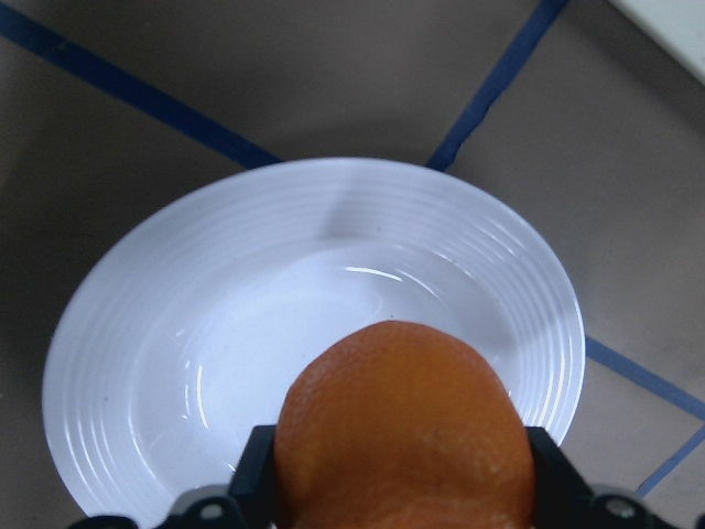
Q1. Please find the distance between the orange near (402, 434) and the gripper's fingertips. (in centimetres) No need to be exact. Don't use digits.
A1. four centimetres

